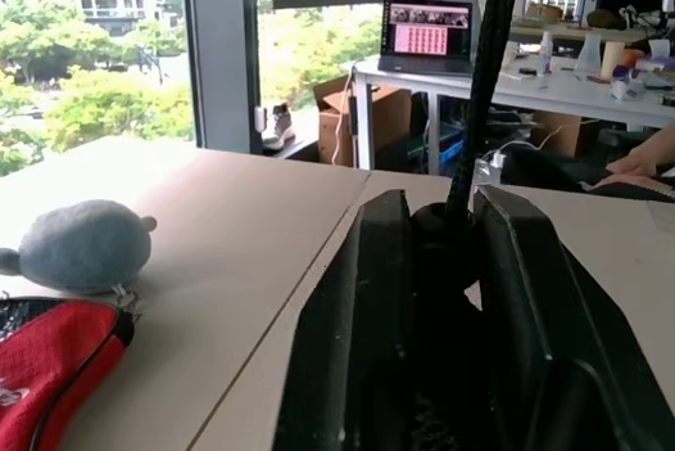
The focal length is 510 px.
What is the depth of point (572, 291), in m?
0.067
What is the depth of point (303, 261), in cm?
41.4
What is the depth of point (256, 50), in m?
0.955
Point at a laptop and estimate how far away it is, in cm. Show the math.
Position in the image: (426, 32)
Edge pixels: (425, 72), (429, 0)
Size in pixels = √((429 − 425)² + (72 − 0)²) = 72 px
True size ≈ 16.1 cm
Distance = focal length × true size ÷ size in pixels = 510 × 16.1 ÷ 72 = 114.0 cm
